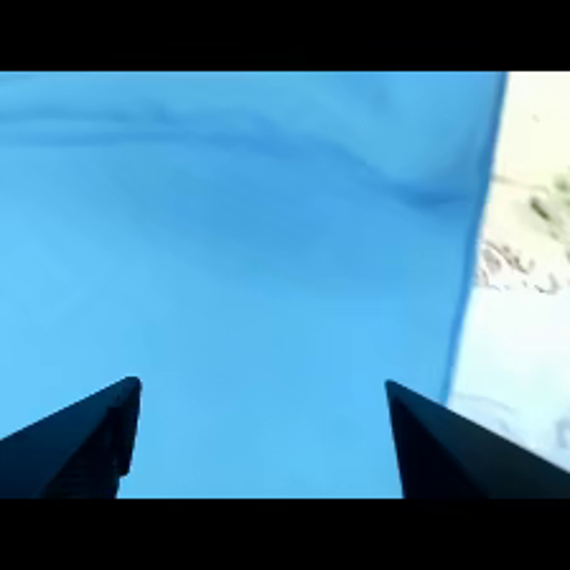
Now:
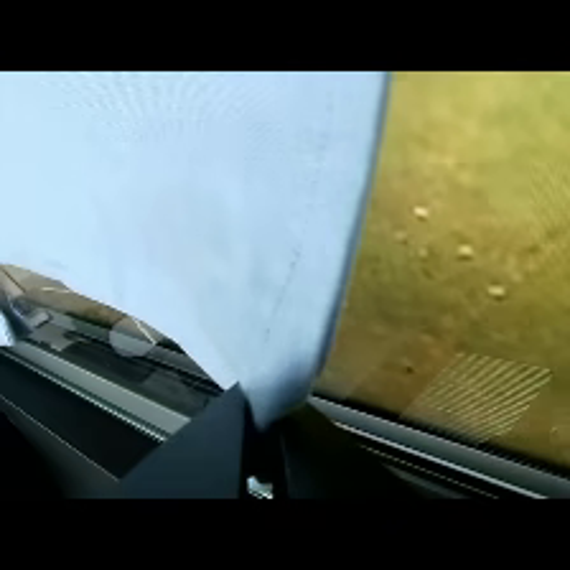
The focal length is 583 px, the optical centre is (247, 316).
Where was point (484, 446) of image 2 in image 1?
out of view
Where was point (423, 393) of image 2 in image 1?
out of view
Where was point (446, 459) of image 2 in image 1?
out of view
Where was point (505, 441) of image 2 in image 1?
out of view
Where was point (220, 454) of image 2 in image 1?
on the gripper
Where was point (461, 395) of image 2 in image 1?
out of view
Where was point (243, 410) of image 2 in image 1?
on the gripper
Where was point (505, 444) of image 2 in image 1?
out of view
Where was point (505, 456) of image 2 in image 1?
out of view
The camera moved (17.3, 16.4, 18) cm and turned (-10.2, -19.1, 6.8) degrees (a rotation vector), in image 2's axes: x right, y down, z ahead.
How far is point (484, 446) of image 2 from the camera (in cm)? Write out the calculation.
Same point in image 1: out of view, so can't triangulate
Depth by eye ≈ 18.4 cm
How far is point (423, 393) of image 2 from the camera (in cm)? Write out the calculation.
Same point in image 1: out of view, so can't triangulate
Depth by eye ≈ 19.0 cm
